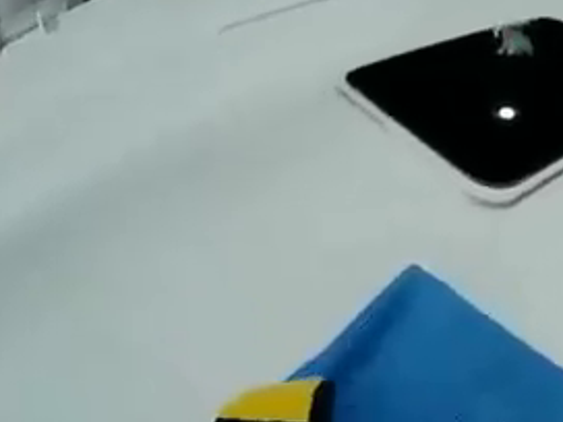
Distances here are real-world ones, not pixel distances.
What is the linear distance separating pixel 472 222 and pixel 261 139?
142 millimetres

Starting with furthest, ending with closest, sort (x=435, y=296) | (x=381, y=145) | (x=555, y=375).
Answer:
1. (x=381, y=145)
2. (x=435, y=296)
3. (x=555, y=375)

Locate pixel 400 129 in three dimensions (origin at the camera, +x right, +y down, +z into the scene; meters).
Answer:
(0.068, -0.047, 0.242)

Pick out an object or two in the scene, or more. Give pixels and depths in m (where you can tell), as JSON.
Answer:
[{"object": "white table", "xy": [133, 203], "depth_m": 0.260}, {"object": "dark square mirror", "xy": [512, 102]}]

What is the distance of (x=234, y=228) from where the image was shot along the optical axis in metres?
0.224

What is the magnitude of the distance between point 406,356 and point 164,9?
0.616 metres

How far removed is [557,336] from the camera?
136 mm

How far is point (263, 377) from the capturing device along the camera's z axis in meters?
0.162

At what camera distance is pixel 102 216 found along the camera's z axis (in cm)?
26.1

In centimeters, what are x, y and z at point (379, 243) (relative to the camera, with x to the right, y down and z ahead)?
(4.4, 1.5, 19.3)

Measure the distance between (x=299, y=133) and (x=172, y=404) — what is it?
174mm

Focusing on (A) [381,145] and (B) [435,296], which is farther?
(A) [381,145]

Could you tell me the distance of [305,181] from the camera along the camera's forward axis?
0.236 meters

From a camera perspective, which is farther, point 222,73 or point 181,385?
point 222,73

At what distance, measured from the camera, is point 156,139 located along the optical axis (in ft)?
1.013

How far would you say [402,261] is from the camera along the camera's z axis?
183 millimetres

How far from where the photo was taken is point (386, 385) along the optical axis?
0.134 metres

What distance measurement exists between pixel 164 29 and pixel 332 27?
0.237 meters
